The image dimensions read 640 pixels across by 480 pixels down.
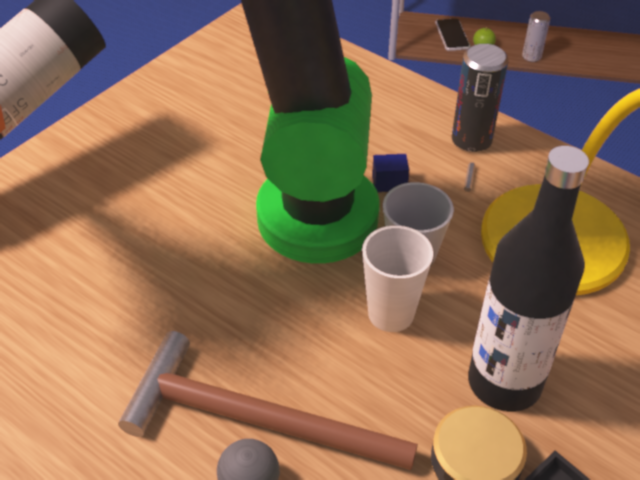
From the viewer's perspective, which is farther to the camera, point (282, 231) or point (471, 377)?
point (282, 231)

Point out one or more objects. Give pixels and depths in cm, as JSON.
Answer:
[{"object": "cup", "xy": [396, 259], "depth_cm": 93.1}, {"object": "hammer", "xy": [250, 410], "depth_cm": 84.7}]

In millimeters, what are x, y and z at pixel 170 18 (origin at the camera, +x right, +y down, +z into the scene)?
(-441, -653, 2619)

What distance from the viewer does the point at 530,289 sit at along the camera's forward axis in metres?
0.739

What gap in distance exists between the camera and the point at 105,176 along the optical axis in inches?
43.23

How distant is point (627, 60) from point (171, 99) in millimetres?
1684

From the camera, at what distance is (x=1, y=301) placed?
3.164ft

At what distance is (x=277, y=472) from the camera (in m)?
0.790

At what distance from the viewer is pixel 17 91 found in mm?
955

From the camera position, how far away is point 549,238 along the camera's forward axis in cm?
71.8

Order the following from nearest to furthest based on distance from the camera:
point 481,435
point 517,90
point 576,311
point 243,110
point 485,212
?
1. point 481,435
2. point 576,311
3. point 485,212
4. point 243,110
5. point 517,90

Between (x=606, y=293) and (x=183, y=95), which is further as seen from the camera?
(x=183, y=95)

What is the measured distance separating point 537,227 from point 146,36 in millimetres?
2041

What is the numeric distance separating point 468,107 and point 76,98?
5.066 feet

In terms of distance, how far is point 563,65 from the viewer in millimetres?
2457

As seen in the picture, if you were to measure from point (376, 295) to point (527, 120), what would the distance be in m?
1.543

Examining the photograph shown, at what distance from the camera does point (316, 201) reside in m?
0.969

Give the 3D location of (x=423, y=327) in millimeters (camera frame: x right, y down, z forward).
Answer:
(110, 93, 944)
